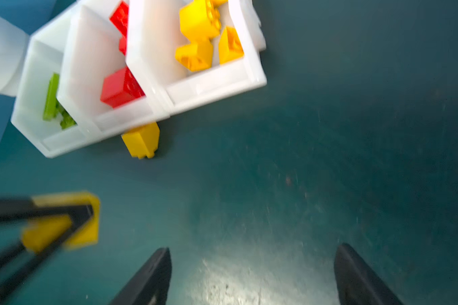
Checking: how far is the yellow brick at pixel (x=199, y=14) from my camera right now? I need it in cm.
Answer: Its depth is about 27.1 cm.
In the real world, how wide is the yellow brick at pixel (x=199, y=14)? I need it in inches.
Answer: Something like 1.9 in.
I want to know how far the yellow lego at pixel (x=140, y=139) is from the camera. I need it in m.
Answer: 0.274 m or so.
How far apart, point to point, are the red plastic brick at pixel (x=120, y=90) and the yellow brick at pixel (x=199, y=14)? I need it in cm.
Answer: ~12.4 cm
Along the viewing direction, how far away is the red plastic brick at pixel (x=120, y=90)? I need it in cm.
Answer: Its depth is about 26.2 cm.
